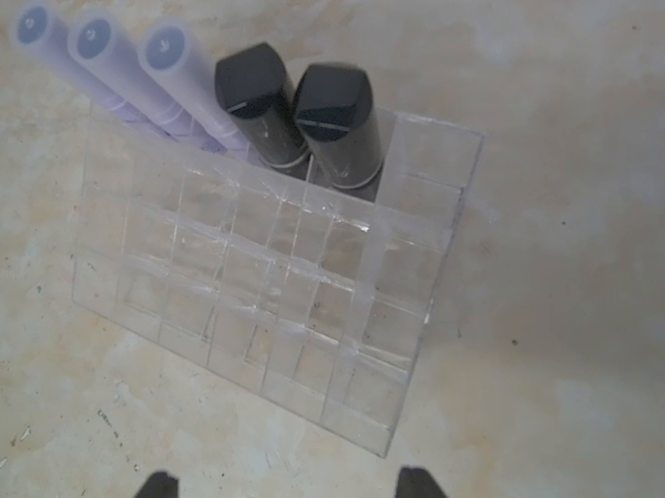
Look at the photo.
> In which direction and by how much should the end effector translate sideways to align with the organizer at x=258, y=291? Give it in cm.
left: 1.4 centimeters
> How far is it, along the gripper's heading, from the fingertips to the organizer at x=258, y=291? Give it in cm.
11.4 centimeters
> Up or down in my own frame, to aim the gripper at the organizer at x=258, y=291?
down
